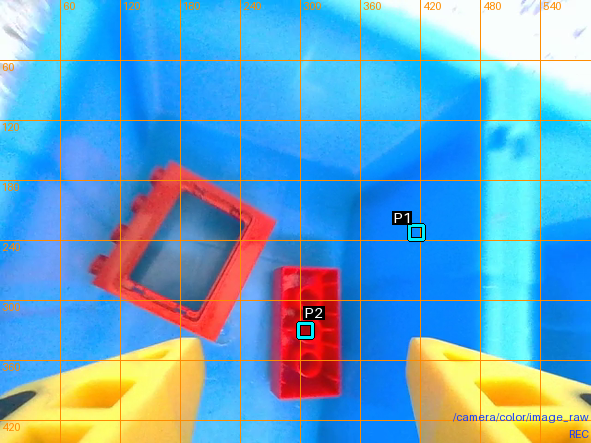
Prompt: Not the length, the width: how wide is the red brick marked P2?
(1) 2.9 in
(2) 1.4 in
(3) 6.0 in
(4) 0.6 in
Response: (2)

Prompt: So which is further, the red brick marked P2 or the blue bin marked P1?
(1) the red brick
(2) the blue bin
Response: (1)

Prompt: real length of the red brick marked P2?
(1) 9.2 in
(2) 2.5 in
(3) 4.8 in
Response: (2)

